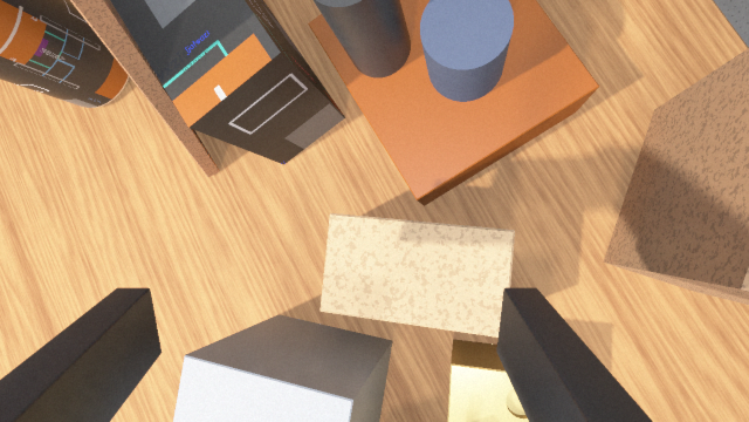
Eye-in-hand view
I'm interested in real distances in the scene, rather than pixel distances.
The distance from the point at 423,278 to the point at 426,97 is 7.6cm.
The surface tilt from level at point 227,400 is 0 degrees.
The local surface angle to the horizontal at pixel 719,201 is 90 degrees.
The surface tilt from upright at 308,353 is 0 degrees.
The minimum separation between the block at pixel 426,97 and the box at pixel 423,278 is 0.9cm.
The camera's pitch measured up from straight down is 12 degrees.
